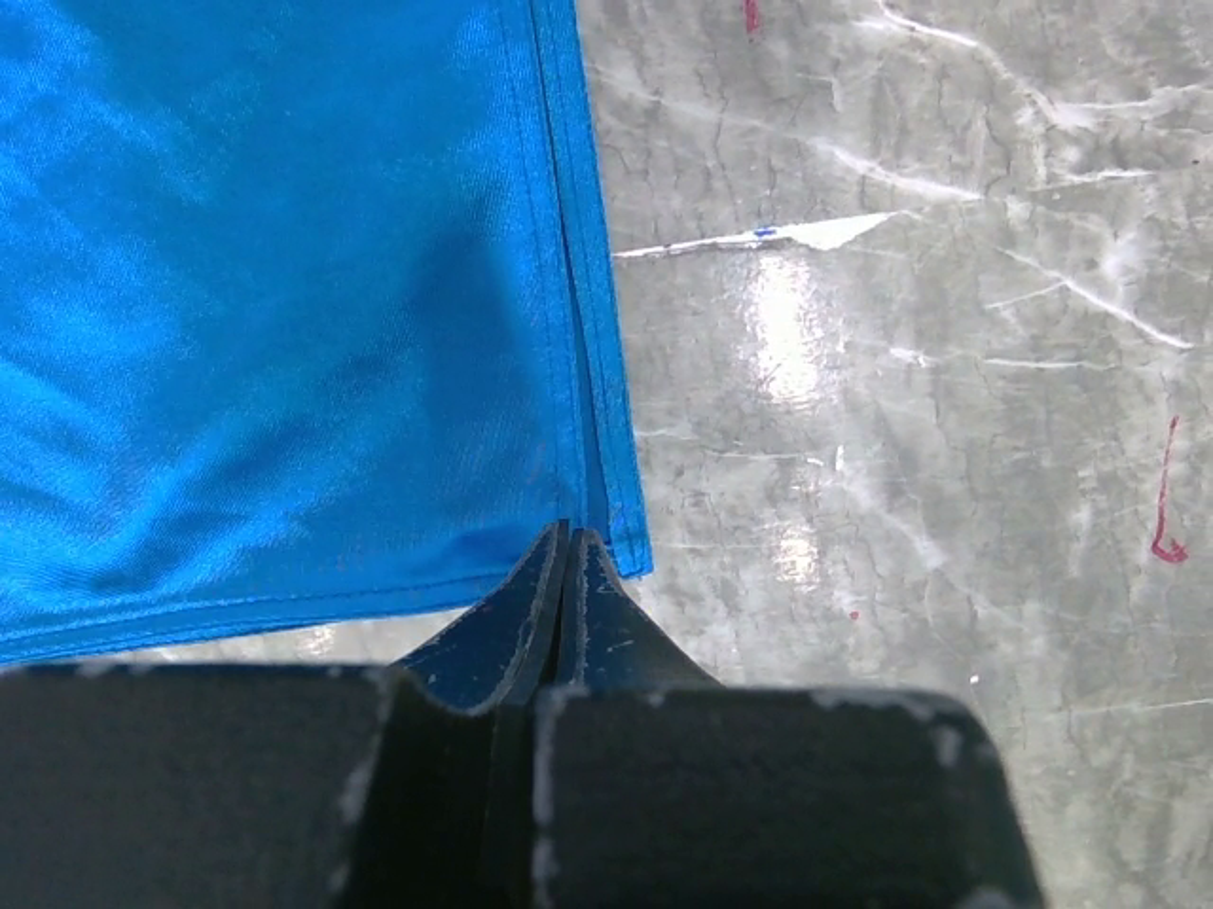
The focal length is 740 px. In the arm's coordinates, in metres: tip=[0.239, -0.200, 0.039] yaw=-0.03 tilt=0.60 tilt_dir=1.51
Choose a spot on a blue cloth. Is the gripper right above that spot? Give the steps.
Blue cloth: at (313, 364)
Going straight down, the gripper lands at: (577, 501)
Gap right in the picture ≈ -0.059 m
Gap up in the picture ≈ 0.032 m
Picture right, in the arm's axes = (cos(yaw), sin(yaw)) = (cos(-0.03), sin(-0.03)) = (1.000, -0.030)
Picture up, in the arm's axes = (-sin(yaw), cos(yaw)) = (0.030, 1.000)
Move = gap right × picture right + gap up × picture up = -0.059 × (1.000, -0.030) + 0.032 × (0.030, 1.000) = (-0.058, 0.034) m
New position = tip + move = (0.239, -0.200) + (-0.058, 0.034) = (0.181, -0.166) m
Distance to move = √((-0.058)² + 0.034²) = 0.067 m
Lined up (within 0.02 m)? 0.067 ≥ 0.02, so no
